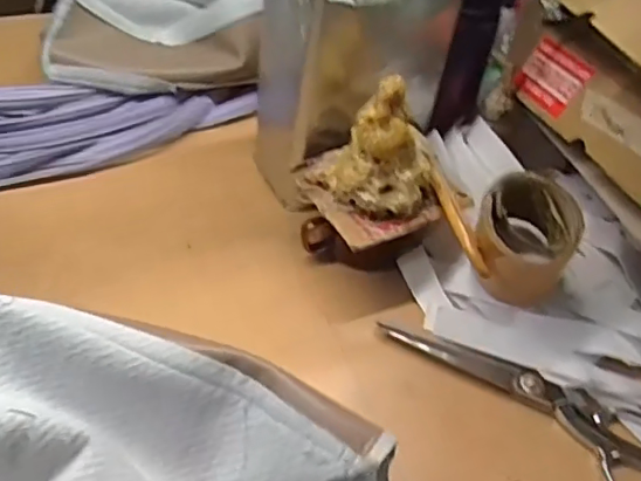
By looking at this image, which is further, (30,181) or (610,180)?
(30,181)

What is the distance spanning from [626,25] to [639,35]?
17 mm

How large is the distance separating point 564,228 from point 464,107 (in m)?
0.201

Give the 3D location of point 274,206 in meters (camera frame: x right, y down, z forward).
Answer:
(-0.045, -0.033, 0.640)

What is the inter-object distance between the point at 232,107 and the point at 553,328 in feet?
1.353

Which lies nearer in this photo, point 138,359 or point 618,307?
point 138,359

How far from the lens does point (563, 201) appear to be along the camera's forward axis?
1.705 ft

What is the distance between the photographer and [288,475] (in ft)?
1.211

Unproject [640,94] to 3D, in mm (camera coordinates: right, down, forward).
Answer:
(258, -118, 537)

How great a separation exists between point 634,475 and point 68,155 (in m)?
0.568

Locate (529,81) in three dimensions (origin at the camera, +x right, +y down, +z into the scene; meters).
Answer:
(0.198, -0.151, 0.626)

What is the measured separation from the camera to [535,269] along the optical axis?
533mm

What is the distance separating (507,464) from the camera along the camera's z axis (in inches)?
18.33

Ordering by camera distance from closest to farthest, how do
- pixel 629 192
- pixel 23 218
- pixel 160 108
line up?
pixel 629 192, pixel 23 218, pixel 160 108

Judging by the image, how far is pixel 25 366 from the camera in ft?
1.248

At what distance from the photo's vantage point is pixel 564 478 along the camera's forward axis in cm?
47.0

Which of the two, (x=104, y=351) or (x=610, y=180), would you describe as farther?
(x=610, y=180)

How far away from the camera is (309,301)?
0.557 metres

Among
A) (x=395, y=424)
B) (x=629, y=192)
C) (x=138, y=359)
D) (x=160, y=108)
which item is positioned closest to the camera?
(x=138, y=359)

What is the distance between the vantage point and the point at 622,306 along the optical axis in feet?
1.863

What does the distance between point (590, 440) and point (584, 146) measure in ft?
0.783

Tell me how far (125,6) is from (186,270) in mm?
332

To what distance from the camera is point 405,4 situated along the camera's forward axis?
0.543 m
